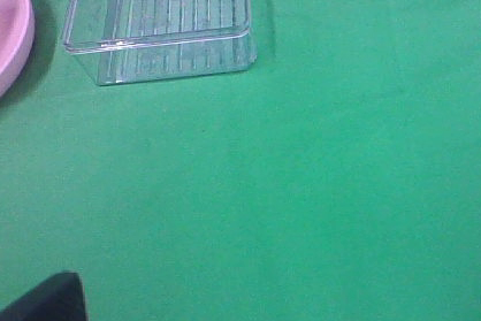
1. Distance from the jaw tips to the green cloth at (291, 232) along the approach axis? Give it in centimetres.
21.6 centimetres
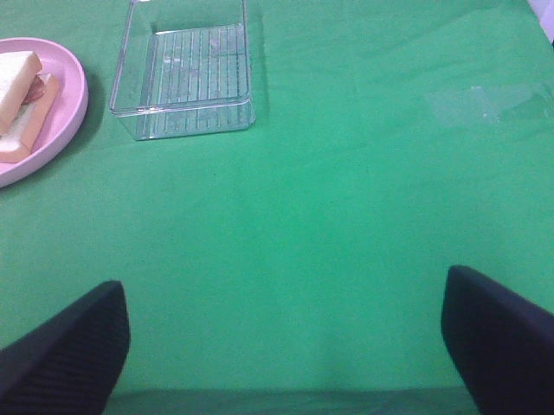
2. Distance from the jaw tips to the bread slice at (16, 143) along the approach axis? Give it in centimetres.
30.8 centimetres
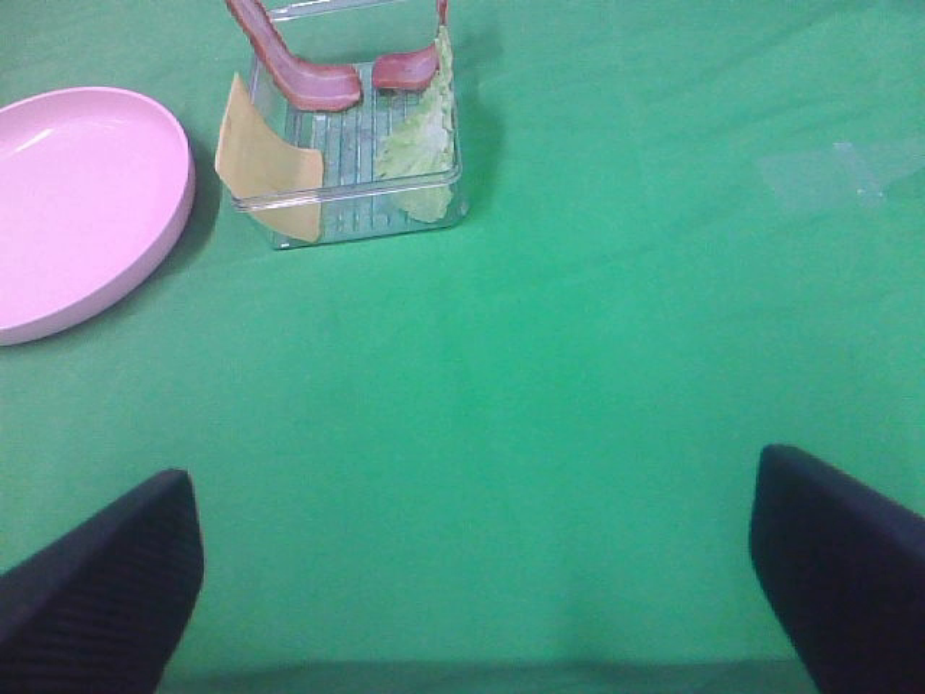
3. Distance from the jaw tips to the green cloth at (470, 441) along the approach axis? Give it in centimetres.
21.0 centimetres
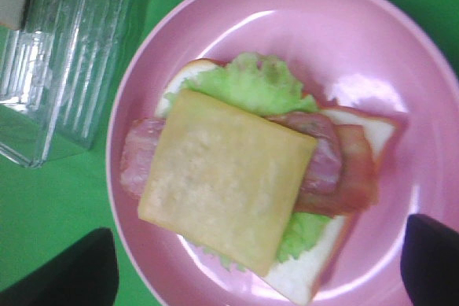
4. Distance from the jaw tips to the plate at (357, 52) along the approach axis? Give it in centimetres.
10.5 centimetres
